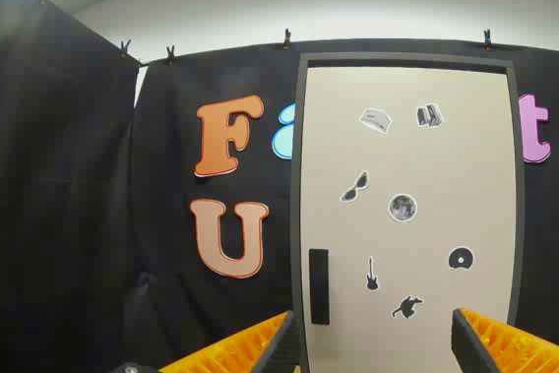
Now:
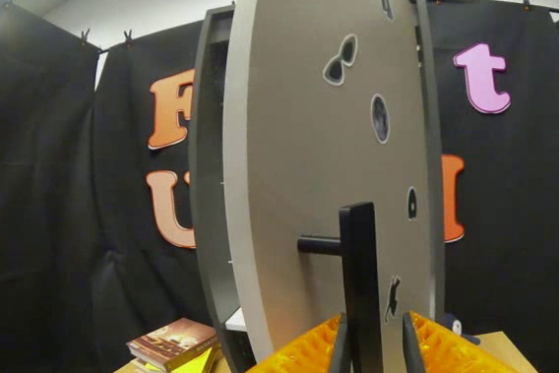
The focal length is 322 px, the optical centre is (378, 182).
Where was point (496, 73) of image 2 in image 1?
[540, 123]
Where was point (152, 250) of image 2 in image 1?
[188, 276]
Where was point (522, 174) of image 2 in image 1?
[557, 220]
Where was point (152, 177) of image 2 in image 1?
[196, 205]
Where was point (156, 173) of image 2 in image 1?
[202, 201]
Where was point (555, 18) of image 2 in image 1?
out of view
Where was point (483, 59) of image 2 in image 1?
[529, 110]
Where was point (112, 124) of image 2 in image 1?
[153, 145]
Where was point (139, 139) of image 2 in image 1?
[183, 164]
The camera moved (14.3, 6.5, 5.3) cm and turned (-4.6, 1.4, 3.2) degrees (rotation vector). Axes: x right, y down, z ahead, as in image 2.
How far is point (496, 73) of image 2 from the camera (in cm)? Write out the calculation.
Same point in image 1: (540, 123)
Lens distortion: too large to triangulate
Depth ≈ 100.2 cm
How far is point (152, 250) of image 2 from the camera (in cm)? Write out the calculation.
Same point in image 1: (188, 276)
Lens distortion: too large to triangulate
Depth ≈ 93.1 cm
